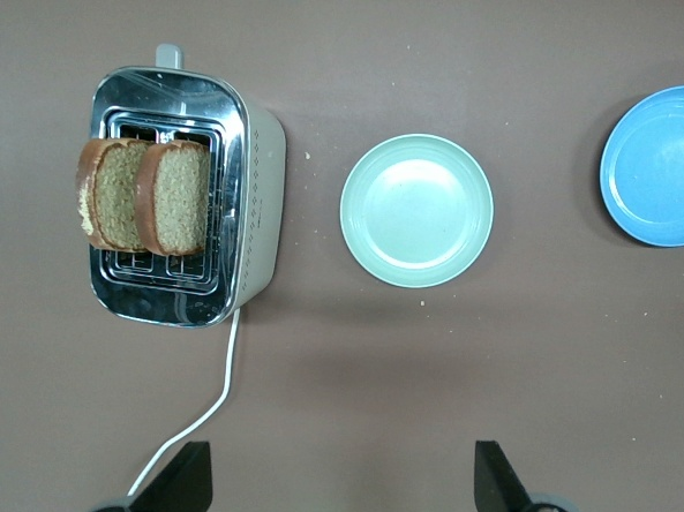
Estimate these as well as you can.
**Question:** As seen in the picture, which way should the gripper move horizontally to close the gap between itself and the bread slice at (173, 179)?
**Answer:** left

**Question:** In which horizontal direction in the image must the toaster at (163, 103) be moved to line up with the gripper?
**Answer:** right

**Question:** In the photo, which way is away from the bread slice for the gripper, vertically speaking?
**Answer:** down

